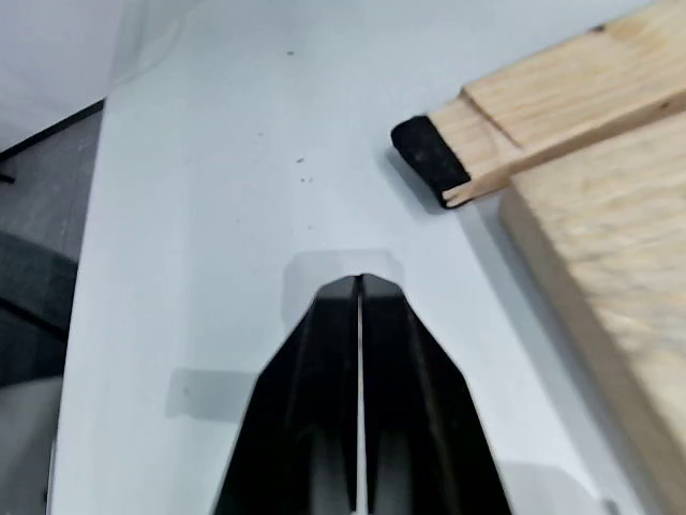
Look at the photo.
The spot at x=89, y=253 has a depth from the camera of 165 mm.
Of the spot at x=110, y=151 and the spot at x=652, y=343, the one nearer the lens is the spot at x=652, y=343.
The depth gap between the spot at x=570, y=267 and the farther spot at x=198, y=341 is 40 mm.
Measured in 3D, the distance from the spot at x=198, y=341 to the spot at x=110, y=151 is 145 mm.
